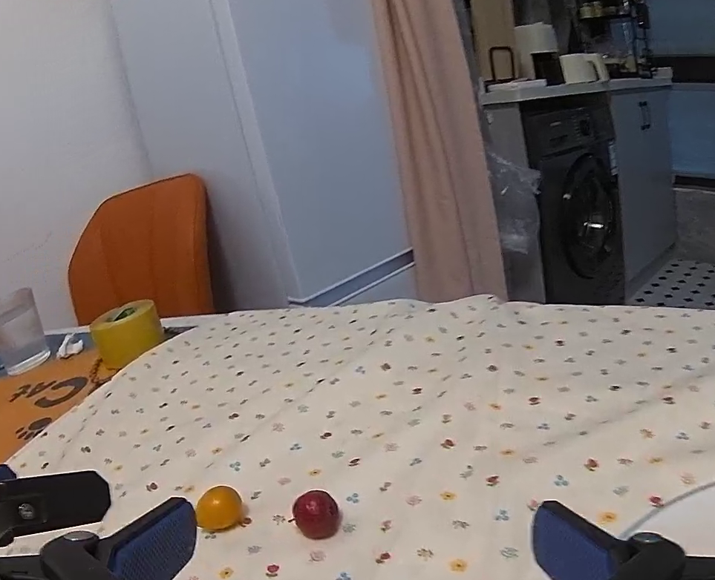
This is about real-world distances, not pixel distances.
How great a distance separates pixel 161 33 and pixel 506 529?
122.5 centimetres

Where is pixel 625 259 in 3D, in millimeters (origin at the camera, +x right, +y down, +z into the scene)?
(1053, -149, 2018)

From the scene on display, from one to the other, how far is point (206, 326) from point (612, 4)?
257.6 cm

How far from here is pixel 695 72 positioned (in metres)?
2.140

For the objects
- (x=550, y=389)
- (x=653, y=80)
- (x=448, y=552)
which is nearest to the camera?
(x=448, y=552)

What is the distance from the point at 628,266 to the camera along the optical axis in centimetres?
205.3

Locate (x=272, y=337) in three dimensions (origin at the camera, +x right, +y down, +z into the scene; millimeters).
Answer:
(-84, 46, 542)

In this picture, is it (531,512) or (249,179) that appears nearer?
(531,512)

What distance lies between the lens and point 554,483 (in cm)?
26.2

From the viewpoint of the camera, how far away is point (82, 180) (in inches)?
50.65

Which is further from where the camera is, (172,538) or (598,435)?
(598,435)

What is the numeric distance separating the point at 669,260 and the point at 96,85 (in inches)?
96.61

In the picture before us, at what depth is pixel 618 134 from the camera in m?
1.902

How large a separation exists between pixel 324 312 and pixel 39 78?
113.5cm

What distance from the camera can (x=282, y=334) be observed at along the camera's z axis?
0.548 m

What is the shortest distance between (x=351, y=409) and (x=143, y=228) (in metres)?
1.002

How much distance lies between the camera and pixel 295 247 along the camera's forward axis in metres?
1.076

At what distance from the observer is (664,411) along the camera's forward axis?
0.291 m

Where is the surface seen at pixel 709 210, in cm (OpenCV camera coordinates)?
(165.5, -43.8, 224.3)

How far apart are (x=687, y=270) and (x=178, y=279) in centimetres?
220.3

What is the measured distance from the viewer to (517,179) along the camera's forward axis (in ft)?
4.731

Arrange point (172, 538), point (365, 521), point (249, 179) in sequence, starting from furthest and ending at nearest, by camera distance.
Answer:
point (249, 179)
point (365, 521)
point (172, 538)

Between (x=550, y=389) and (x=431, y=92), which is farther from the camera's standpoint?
(x=431, y=92)
